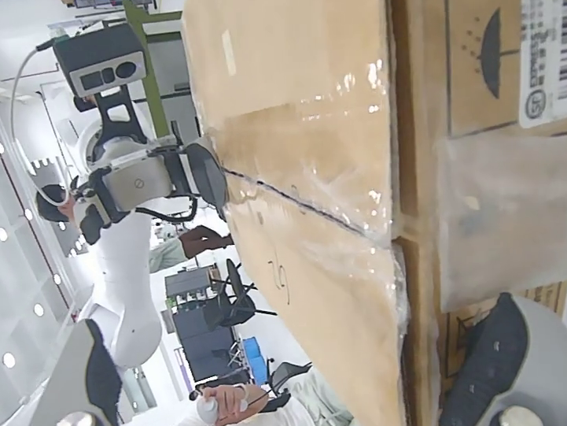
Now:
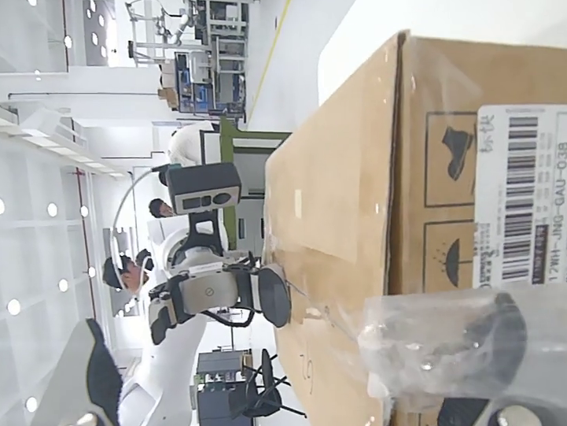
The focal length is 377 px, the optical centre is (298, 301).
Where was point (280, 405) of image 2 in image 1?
[254, 310]
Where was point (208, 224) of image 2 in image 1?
[121, 109]
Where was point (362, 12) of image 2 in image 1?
out of view
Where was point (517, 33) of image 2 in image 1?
out of view
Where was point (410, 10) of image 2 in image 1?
out of view
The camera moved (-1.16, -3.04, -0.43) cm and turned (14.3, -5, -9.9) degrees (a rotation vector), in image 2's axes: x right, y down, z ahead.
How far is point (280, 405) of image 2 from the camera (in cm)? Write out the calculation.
Match in image 1: (254, 310)
Lens distortion: small
With the camera's turn undone = (254, 310) rotated by (-14.3, 5, 9.9) degrees = (277, 401)
Disparity in y = 401 - 405 = -4 px, too small to triangulate
Depth ≈ 370.8 cm
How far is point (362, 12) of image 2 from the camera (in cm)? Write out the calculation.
Match in image 1: out of view, so can't triangulate
Depth ≈ 49.7 cm
